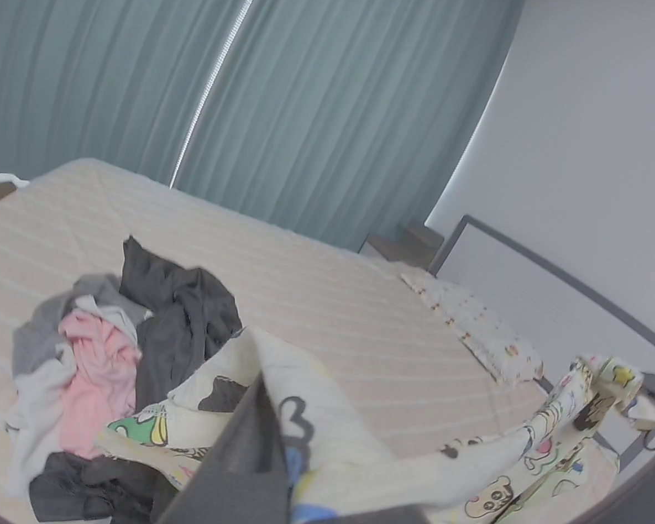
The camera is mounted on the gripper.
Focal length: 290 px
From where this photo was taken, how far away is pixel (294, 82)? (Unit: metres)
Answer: 1.24 m
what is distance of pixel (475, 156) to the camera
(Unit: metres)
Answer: 1.73 m
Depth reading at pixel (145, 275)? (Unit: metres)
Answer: 0.43 m
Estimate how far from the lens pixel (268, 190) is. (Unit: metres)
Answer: 1.50 m
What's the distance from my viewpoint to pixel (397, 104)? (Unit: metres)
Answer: 1.49 m
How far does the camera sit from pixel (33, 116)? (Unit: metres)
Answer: 0.85 m
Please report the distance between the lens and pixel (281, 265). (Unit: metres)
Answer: 0.97 m
